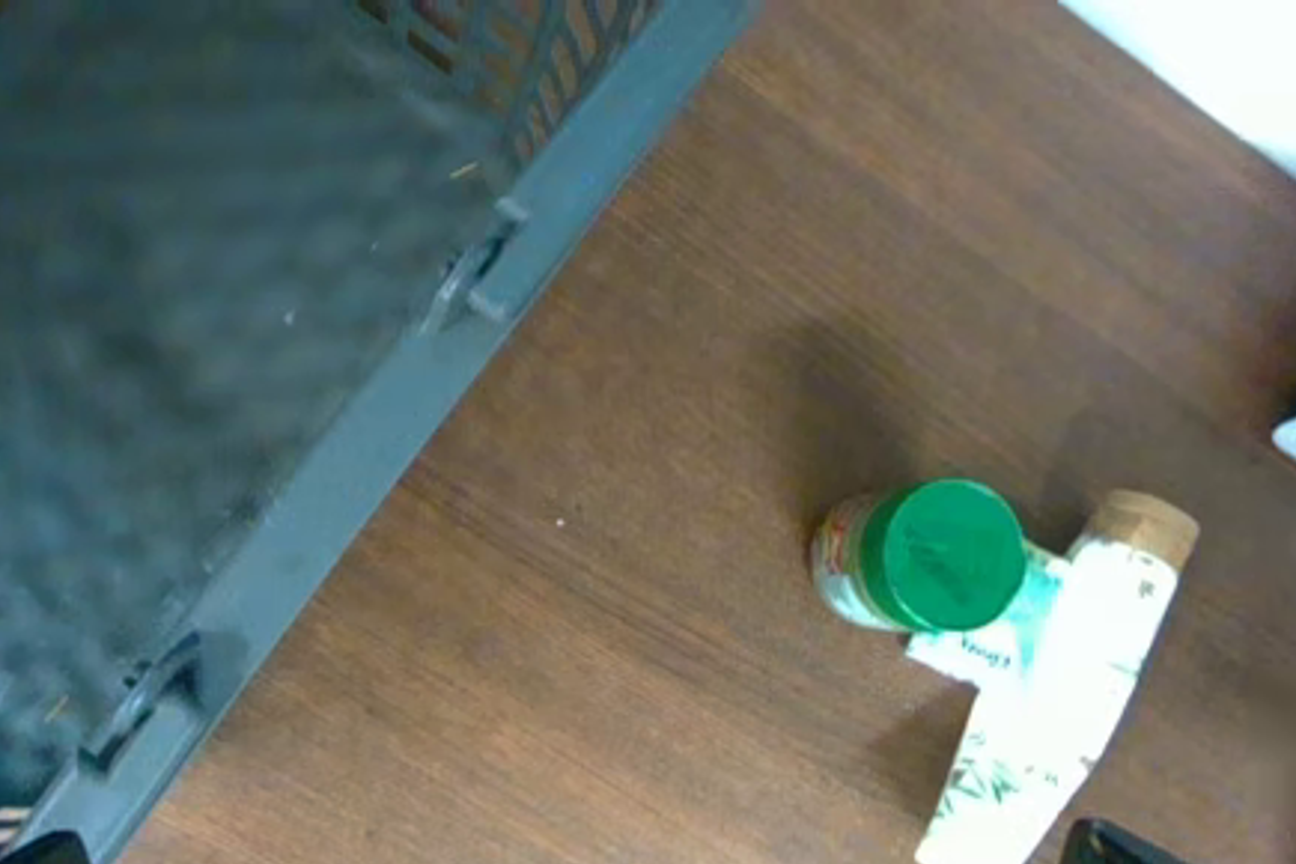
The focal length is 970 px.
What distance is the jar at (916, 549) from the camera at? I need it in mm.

406mm

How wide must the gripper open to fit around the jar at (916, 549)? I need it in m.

0.060m

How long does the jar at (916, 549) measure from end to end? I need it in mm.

95mm

